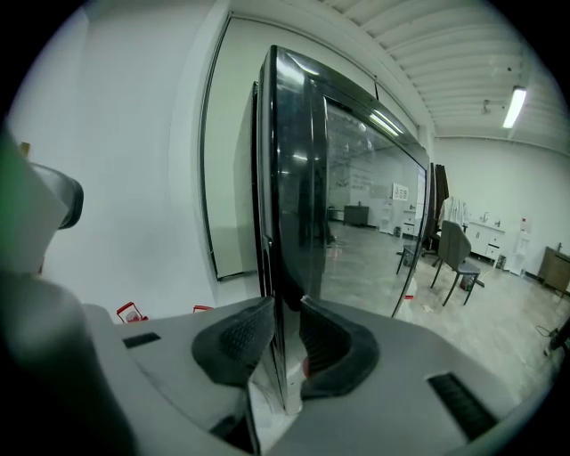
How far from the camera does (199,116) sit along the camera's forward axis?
457mm

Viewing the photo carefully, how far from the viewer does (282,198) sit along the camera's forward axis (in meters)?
0.096

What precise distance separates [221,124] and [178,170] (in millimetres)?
359

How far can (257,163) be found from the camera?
94 mm

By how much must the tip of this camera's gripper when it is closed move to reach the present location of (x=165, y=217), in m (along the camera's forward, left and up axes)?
(0.319, 0.477, 0.103)

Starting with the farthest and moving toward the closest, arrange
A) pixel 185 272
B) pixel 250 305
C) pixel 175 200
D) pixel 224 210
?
pixel 224 210, pixel 185 272, pixel 175 200, pixel 250 305

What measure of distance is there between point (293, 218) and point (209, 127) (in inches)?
30.32

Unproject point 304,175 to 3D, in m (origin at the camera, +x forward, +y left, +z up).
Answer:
(0.098, -0.013, 0.042)

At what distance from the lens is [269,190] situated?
93 mm

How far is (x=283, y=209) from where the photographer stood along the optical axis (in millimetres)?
97

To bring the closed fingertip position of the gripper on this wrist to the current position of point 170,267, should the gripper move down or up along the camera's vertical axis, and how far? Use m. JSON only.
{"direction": "down", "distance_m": 0.113}

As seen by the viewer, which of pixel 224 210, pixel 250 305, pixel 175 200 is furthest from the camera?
pixel 224 210

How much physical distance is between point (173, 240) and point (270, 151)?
1.958 feet

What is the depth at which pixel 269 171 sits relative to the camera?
91 mm

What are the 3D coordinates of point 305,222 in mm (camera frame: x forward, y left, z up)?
(102, -14, 6)

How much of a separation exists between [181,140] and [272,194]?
1.888 feet

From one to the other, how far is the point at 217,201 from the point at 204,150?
0.270 metres

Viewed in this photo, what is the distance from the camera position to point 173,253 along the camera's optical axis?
470 millimetres

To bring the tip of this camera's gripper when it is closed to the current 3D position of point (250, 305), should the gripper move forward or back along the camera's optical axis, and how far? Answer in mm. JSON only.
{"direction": "back", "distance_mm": 23}

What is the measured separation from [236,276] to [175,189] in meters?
0.582

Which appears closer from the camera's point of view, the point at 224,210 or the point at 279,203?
the point at 279,203

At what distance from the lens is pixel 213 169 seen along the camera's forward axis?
1.934 feet

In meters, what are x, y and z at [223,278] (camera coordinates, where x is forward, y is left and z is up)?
(0.743, 0.381, -0.290)

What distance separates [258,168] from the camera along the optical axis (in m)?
0.094

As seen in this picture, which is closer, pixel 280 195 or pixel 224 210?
pixel 280 195

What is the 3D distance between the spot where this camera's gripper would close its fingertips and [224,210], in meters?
0.660

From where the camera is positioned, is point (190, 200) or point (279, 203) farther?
point (190, 200)
